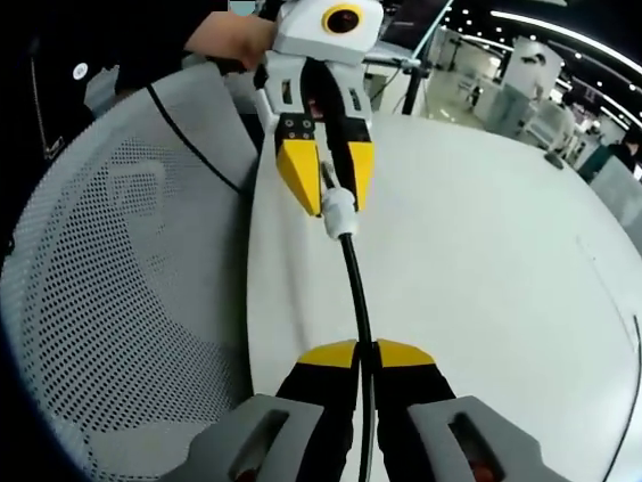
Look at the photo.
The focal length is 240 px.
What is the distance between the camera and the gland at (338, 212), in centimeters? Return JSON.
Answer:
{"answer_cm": 14.4}
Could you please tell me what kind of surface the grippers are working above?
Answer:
A smooth white tabletop
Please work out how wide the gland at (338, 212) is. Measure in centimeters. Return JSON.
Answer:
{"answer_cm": 1.9}
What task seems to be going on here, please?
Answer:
Two grippers handling a cable and a white fitting
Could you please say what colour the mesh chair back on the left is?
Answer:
Grey
